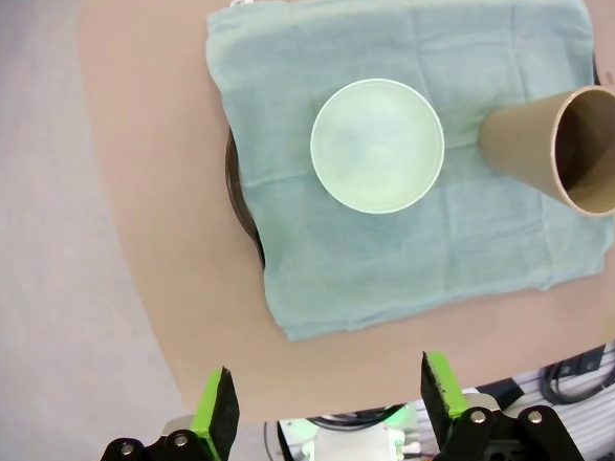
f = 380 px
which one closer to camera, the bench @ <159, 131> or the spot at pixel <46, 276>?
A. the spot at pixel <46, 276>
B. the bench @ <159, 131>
B
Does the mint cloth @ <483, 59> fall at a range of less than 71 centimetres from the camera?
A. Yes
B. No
A
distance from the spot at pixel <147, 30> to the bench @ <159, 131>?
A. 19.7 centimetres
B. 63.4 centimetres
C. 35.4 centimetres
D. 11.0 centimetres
D
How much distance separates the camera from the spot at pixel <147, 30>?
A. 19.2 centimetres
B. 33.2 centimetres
B
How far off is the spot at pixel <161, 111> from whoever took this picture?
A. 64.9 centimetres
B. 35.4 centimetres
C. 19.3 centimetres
B
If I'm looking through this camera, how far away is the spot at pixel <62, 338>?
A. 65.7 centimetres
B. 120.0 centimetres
B
